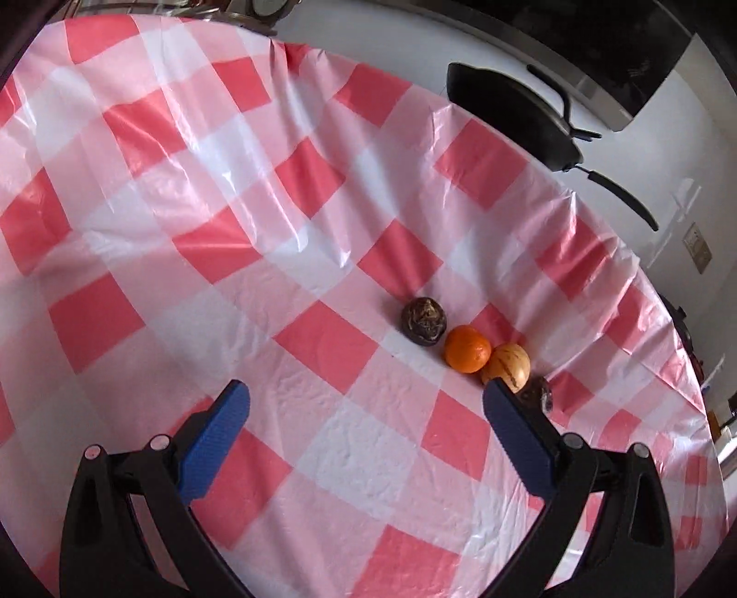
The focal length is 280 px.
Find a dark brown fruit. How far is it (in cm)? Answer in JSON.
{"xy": [424, 320], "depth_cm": 22.0}
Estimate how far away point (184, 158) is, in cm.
15.0
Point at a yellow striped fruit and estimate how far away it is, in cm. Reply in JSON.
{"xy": [507, 366], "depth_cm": 20.3}
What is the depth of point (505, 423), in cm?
8.6
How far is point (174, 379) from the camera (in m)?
0.116
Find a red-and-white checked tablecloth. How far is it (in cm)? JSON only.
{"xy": [323, 460], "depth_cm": 12.7}
